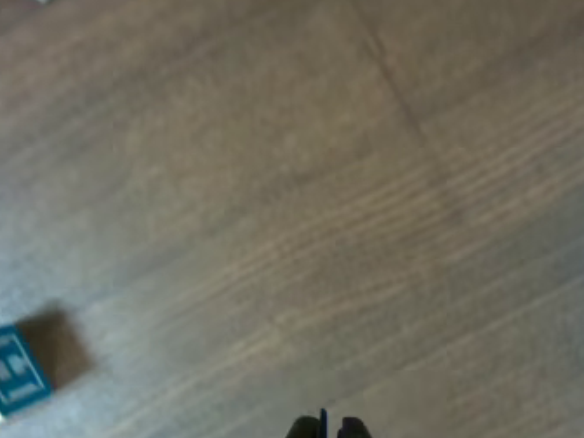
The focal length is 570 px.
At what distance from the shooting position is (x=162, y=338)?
20.2 centimetres

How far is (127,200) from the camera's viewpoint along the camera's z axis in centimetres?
20.5

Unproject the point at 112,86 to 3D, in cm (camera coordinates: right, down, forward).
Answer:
(-6.3, -4.7, 20.6)

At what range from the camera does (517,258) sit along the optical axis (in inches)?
7.43

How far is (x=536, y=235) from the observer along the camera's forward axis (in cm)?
18.8

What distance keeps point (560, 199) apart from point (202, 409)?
145 millimetres

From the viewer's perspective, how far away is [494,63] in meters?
0.191

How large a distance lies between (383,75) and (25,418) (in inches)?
6.97

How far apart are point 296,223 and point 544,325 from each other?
93mm

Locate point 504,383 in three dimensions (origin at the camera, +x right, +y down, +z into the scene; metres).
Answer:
(0.074, 0.057, 0.188)

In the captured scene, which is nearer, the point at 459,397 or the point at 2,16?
the point at 459,397

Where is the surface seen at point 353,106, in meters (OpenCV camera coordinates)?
(0.022, -0.039, 0.196)

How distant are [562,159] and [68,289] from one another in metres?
0.179

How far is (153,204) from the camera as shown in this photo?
20.4 cm

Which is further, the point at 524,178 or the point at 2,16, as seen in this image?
the point at 2,16

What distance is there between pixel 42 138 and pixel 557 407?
0.205m

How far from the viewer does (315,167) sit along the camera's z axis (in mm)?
197

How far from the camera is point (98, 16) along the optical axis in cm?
20.7

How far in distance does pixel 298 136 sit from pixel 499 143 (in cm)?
7.0

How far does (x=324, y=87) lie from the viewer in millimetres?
197
